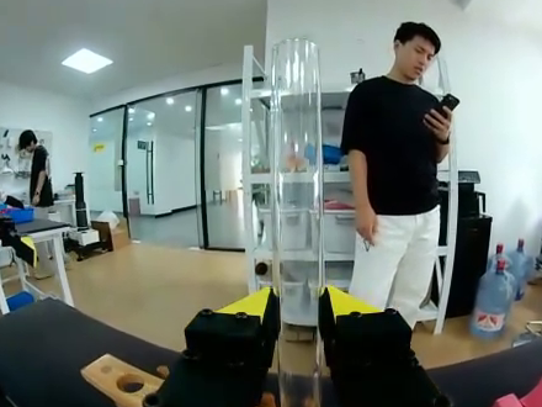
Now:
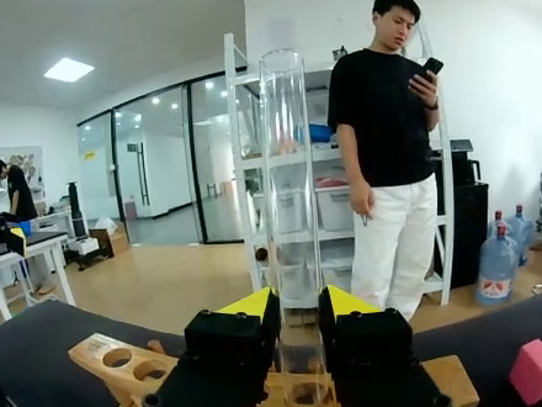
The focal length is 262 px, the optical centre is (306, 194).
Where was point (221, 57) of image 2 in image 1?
[239, 66]
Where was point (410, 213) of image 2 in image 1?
[412, 243]
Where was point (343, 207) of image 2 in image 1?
[346, 231]
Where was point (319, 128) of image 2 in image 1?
[331, 149]
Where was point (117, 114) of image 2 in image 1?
[131, 110]
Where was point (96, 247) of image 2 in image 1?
[97, 239]
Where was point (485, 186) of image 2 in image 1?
[489, 219]
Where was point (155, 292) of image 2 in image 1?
[151, 292]
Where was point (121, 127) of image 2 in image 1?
[133, 123]
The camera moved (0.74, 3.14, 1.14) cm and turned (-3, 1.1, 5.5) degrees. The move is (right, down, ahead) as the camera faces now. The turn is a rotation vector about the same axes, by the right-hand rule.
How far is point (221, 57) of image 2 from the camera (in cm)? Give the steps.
Same point in image 1: (239, 66)
Lens distortion: too large to triangulate
Depth ≈ 302.7 cm
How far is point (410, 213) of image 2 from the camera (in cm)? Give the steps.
Same point in image 1: (412, 243)
Lens distortion: too large to triangulate
Depth ≈ 100.7 cm
